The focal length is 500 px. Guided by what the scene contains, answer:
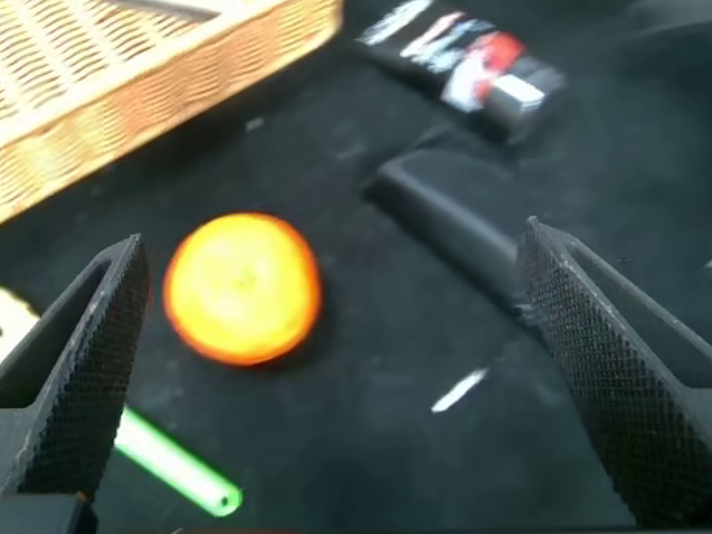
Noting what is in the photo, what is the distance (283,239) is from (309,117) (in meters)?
0.110

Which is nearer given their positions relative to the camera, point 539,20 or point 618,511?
point 618,511

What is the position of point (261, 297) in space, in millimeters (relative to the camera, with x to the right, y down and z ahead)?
(-44, 14, 228)

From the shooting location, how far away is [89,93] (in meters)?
0.218

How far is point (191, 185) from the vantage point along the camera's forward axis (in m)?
0.286

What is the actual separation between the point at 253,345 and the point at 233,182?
0.111 metres

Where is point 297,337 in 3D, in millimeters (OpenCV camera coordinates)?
(-29, 34, 241)

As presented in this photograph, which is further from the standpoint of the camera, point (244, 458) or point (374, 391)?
point (374, 391)

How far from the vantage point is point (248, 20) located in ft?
0.835

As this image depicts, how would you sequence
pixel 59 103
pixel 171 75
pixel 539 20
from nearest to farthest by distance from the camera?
pixel 59 103
pixel 171 75
pixel 539 20

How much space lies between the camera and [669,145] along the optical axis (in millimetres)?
376

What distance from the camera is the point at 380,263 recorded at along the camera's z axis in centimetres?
30.2

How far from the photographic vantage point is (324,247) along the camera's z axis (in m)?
0.296

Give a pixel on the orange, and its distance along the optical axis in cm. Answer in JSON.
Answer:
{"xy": [244, 287], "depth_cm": 22.6}

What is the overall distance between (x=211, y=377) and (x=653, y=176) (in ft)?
1.053

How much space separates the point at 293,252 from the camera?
242 millimetres

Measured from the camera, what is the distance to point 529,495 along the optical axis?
286mm

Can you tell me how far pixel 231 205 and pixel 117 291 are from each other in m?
0.198
